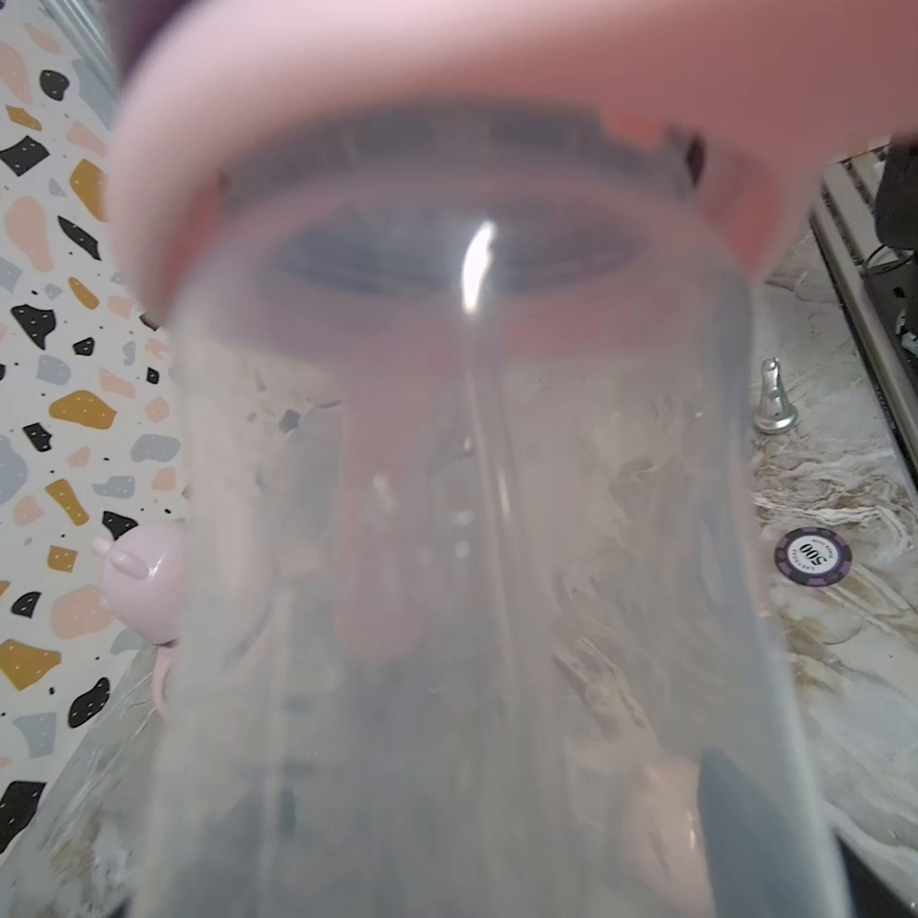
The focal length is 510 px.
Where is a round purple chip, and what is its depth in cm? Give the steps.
Pixel: (815, 556)
Edges: (813, 527), (813, 586)
Size in the image = 586 − 527 = 59 px
True size ≈ 3.8 cm
Depth = focal length × true size ÷ size in the image = 510 × 3.8 ÷ 59 = 32.8 cm
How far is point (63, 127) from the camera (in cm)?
57.8
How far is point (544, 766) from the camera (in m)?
0.189
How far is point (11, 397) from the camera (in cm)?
51.1
